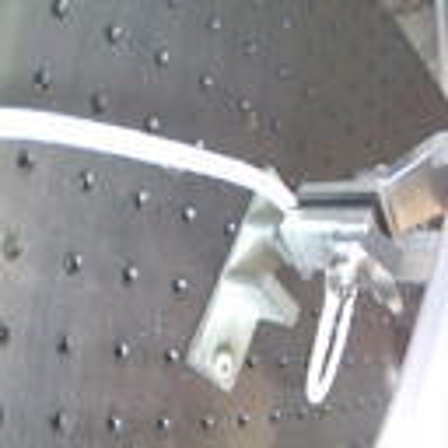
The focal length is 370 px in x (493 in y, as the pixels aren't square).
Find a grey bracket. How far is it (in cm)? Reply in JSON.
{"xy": [246, 292], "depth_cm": 16.9}
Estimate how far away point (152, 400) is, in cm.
15.3
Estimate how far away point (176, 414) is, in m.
0.16
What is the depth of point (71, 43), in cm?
13.2
